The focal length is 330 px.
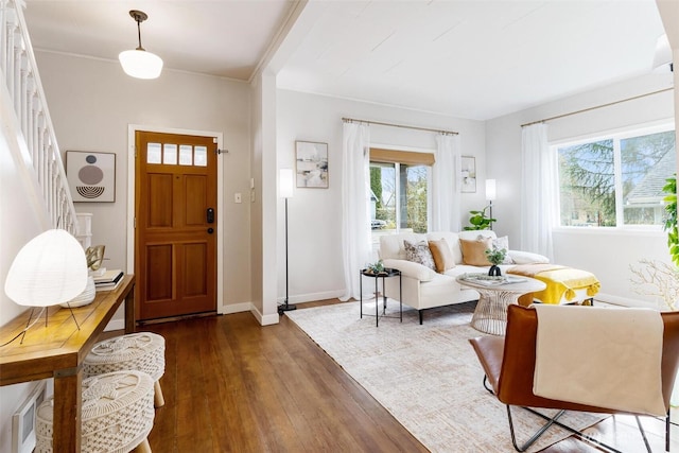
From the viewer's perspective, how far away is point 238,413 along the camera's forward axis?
6.32 feet

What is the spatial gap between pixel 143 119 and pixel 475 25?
3.36 metres

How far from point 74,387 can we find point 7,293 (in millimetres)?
423

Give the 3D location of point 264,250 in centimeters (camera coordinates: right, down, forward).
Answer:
(-79, 26, 348)

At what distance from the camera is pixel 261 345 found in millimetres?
2939

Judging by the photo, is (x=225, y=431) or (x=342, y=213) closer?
(x=225, y=431)

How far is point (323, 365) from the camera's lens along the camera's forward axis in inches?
99.6

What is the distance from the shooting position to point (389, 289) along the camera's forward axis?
12.3 ft

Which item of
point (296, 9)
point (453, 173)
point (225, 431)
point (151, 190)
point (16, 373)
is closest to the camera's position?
point (16, 373)

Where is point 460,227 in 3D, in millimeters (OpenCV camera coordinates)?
(2018, 18, 5496)

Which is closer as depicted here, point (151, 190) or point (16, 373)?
point (16, 373)

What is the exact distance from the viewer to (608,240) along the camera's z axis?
13.8ft

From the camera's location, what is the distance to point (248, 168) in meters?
3.99

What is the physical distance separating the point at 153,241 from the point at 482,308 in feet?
11.5

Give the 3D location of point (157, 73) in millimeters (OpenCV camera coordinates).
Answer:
(-1424, -1196, 2590)

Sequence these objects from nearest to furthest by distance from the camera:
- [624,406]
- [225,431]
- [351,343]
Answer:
[624,406], [225,431], [351,343]

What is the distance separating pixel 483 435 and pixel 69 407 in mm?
1798

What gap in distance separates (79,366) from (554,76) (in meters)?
4.99

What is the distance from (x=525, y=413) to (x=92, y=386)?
7.23 ft

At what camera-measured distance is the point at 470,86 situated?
13.8ft

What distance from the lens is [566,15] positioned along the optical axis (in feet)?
8.90

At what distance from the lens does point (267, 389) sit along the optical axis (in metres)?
2.18

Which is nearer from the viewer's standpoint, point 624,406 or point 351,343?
point 624,406
